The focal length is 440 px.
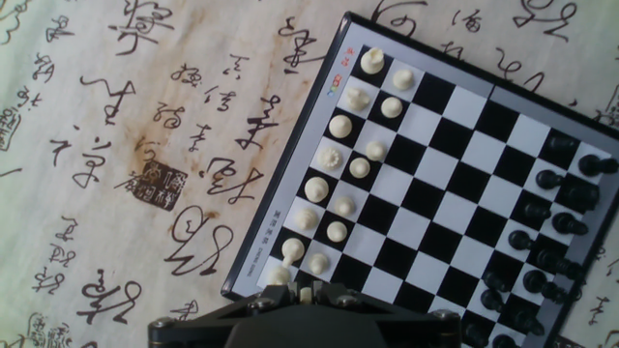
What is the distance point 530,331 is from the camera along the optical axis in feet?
0.94

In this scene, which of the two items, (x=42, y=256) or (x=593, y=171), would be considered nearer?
(x=593, y=171)

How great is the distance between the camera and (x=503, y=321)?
0.966 ft

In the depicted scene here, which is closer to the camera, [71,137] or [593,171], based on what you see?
[593,171]

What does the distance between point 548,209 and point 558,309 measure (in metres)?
0.07

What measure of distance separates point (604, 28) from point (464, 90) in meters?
0.11

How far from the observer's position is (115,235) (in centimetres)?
31.1

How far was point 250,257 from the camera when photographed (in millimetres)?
298

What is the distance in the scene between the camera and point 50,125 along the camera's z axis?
1.017ft

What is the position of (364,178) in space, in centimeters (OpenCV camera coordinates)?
(3.5, 0.6, 29.4)

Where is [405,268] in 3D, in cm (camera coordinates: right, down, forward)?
(6.3, 6.6, 29.5)

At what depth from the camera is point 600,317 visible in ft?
1.01

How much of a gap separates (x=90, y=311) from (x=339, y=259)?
0.18m

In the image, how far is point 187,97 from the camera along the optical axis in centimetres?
30.9

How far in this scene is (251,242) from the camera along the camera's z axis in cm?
29.8

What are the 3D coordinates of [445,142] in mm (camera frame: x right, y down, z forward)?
(89, -18, 293)

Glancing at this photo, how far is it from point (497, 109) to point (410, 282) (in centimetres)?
12.9

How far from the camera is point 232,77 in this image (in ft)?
1.01

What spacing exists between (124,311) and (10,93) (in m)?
0.17

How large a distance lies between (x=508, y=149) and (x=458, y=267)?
0.09 meters
